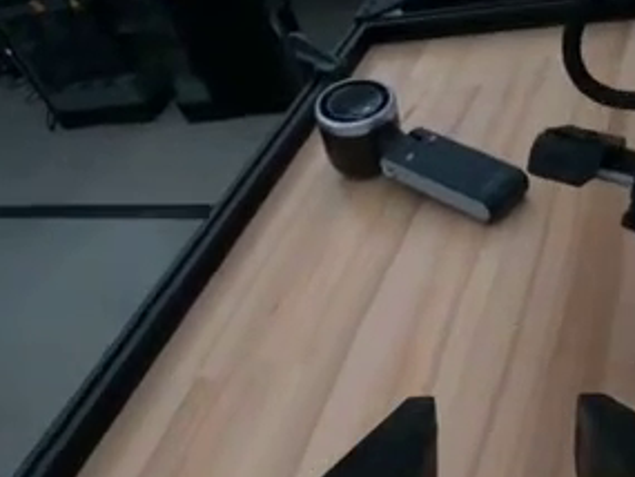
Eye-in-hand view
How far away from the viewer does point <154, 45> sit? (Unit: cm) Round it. 273
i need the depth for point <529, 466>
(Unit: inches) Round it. 12
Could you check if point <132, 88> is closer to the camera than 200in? Yes.
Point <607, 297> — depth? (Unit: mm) 375
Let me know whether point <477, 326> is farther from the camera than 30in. No.
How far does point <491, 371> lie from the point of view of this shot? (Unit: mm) 366
